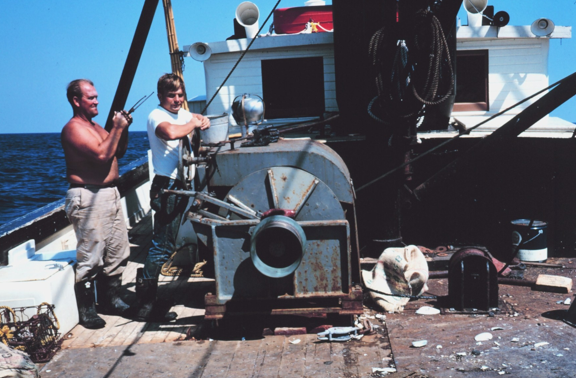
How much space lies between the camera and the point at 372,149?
685cm

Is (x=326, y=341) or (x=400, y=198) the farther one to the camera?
(x=400, y=198)

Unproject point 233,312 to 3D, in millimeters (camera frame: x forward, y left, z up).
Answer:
(4957, 486, -1094)

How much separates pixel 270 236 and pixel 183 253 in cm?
261

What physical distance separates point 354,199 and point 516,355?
1.95 meters

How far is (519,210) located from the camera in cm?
735

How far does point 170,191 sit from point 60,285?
132 cm

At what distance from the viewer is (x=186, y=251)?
702cm

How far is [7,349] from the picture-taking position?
4.42 metres

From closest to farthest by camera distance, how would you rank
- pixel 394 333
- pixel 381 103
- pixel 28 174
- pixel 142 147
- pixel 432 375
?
pixel 432 375 < pixel 394 333 < pixel 381 103 < pixel 28 174 < pixel 142 147

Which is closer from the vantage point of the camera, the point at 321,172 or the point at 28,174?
the point at 321,172

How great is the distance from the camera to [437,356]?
4.48m

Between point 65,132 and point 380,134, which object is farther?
point 380,134

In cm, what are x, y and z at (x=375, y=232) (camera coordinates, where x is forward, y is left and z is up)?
(693, -108, -54)

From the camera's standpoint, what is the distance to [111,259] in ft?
17.9

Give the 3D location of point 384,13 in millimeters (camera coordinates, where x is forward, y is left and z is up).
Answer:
(6340, -1092, 1986)

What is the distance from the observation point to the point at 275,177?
5.03 meters

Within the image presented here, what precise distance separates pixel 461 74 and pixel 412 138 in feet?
9.33

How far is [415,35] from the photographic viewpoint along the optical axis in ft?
19.2

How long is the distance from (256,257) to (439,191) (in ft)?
12.2

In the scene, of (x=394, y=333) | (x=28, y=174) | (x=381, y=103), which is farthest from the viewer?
(x=28, y=174)

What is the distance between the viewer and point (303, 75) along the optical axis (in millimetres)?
8928

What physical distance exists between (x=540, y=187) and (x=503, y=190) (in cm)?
44
